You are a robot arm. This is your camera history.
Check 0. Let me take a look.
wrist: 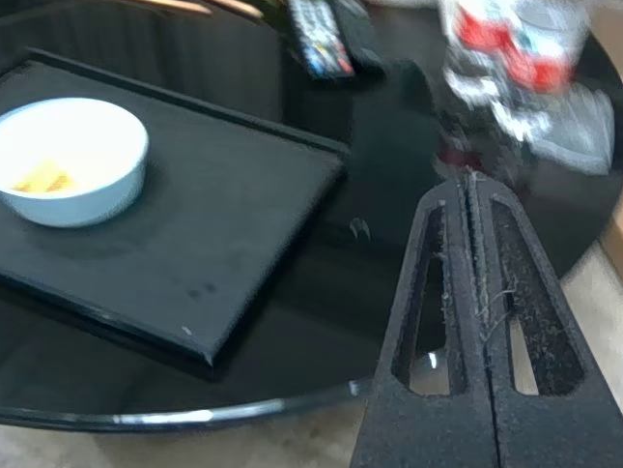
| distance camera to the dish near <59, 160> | 55.5 cm |
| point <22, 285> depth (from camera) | 49.4 cm |
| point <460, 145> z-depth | 61.9 cm |
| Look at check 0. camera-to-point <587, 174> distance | 59.2 cm |
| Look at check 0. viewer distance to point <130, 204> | 54.9 cm |
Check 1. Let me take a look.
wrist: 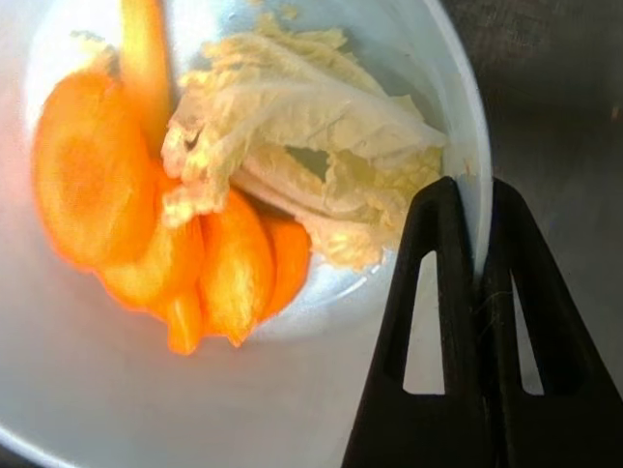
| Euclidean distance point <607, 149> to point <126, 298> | 12.1 cm |
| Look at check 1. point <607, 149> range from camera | 14.2 cm |
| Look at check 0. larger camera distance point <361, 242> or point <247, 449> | point <247, 449> |
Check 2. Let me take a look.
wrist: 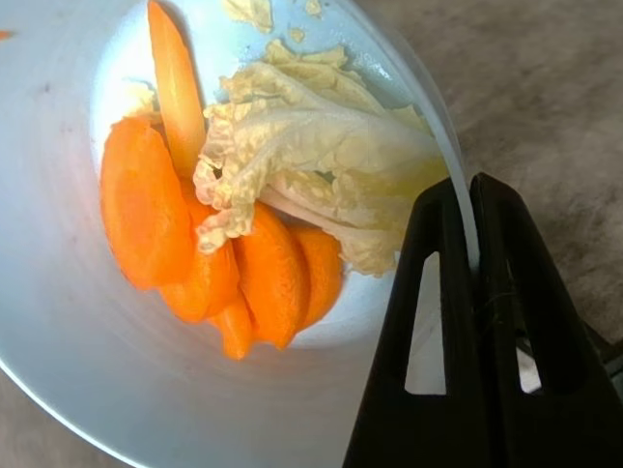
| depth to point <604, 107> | 63.6 cm |
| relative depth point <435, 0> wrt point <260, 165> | 52.7 cm |
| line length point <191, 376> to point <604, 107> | 61.2 cm |
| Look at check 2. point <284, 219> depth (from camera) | 14.6 cm |
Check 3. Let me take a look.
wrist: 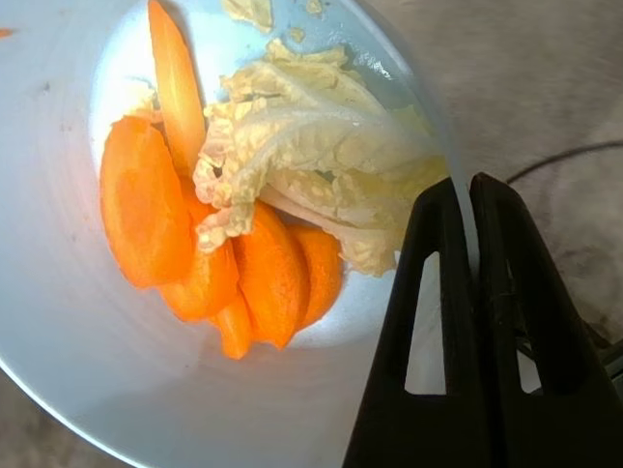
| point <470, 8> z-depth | 64.2 cm |
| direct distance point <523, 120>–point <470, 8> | 13.3 cm |
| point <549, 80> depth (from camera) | 63.6 cm |
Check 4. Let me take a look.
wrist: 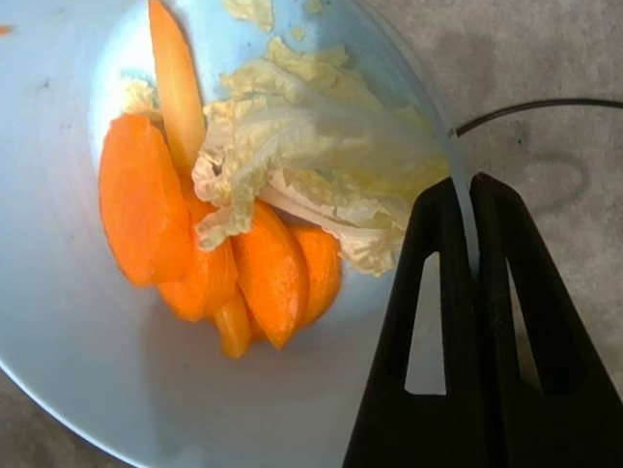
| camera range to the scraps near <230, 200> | 13.9 cm |
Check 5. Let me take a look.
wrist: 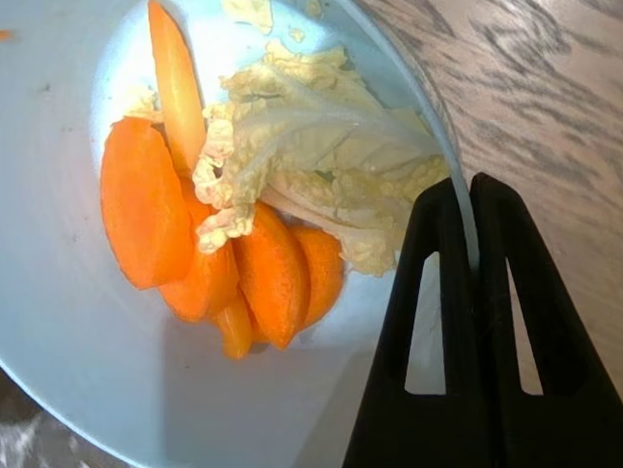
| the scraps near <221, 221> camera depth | 14.4 cm |
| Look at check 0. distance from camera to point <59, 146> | 56.0 cm |
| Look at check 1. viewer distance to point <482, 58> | 13.8 cm |
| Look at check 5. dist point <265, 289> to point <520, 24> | 39.6 cm |
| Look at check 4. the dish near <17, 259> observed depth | 15.0 cm |
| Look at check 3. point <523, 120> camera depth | 65.8 cm |
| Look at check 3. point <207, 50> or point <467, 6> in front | point <207, 50> |
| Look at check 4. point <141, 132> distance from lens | 14.5 cm |
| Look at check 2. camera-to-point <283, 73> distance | 14.0 cm |
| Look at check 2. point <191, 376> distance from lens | 16.5 cm |
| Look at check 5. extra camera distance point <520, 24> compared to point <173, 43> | 32.0 cm |
